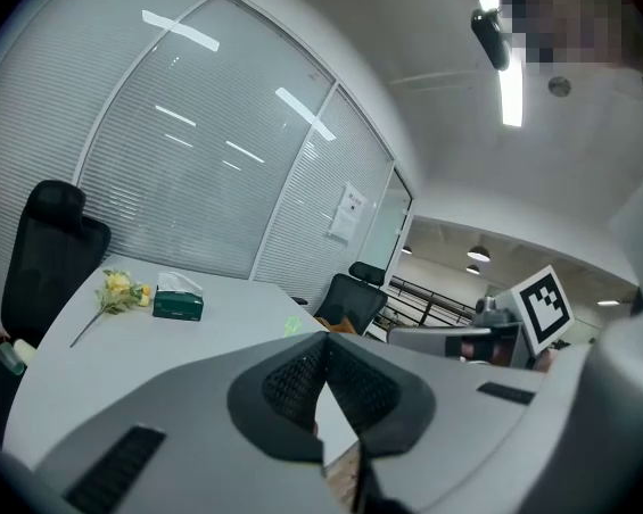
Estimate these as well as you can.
Input: For this image, is the spot at 227,241 less than 2 m away from the camera?
Output: yes
Input: Need depth of the spot at 200,238 from the camera. Report lengths in metres. No need to be exact. Digits only.
Output: 0.8
Input: Find the depth of the spot at 286,119. Report lengths in metres. No need to be exact. Digits only.
Output: 0.9
Input: Please tell me the depth of the spot at 304,264 as seen from the camera. Report lengths in metres. No need to be exact. Digits only.
Output: 1.4
Input: Which is farther from the spot the photo was taken from, the spot at 380,248 or the spot at 385,101?
Output: spot at 380,248
